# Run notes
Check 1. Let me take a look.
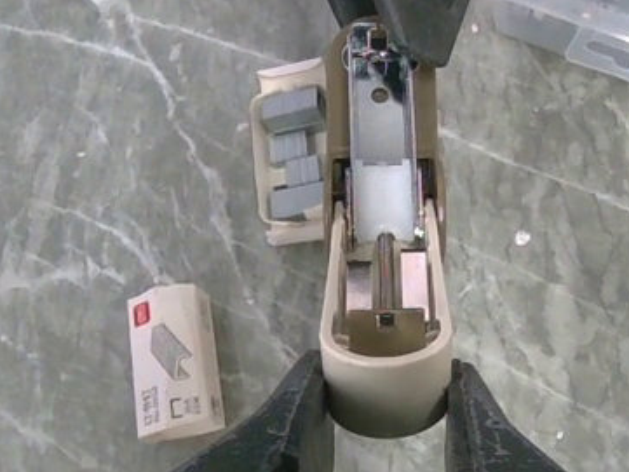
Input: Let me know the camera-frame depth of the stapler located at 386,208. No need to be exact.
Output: approximately 16 cm
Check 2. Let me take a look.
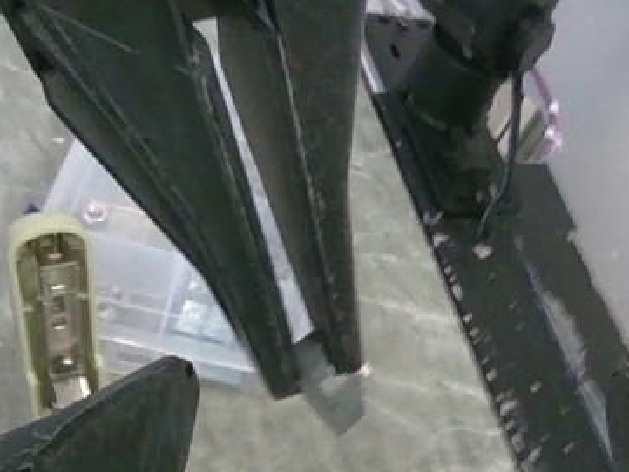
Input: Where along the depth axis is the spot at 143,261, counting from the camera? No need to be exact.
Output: approximately 41 cm
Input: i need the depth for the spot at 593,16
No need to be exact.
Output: approximately 73 cm
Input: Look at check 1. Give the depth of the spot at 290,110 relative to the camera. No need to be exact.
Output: approximately 32 cm
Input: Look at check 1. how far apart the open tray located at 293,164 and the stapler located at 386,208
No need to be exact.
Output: approximately 16 cm
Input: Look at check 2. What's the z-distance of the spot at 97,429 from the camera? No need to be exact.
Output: approximately 11 cm
